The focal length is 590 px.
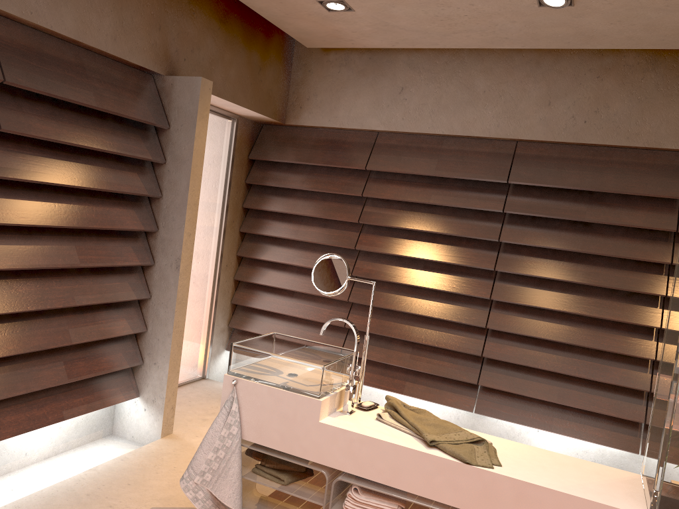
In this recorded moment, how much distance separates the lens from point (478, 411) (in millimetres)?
3837

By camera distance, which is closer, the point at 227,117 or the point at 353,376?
the point at 353,376

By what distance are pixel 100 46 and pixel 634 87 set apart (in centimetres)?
300

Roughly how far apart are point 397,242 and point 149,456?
2.07m

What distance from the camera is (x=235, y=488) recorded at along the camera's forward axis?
2.20m

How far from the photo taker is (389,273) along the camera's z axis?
13.5ft

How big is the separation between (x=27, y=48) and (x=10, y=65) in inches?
6.6

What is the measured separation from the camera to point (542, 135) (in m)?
3.74

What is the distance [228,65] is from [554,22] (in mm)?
1955

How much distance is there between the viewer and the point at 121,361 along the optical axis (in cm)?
318

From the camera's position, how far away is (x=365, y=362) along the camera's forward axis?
2.39m

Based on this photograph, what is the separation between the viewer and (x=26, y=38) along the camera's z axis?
99.4 inches

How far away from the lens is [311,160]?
4.33 metres

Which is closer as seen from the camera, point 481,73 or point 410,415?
point 410,415

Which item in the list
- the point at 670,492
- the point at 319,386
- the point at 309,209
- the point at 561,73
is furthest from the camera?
the point at 309,209

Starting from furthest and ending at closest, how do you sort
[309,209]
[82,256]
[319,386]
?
[309,209], [82,256], [319,386]

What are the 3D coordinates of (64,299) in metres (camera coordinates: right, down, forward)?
(-1.30, 0.21, 2.77)

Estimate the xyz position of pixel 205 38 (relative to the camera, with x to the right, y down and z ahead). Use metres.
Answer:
(-0.80, -1.29, 3.52)

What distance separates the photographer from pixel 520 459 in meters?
2.02

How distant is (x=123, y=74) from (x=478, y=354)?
2.69 m

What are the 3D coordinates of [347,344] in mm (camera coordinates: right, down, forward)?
(55, 653, 4243)

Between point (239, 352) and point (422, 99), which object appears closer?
point (239, 352)

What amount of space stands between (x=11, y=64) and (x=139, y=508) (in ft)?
6.34
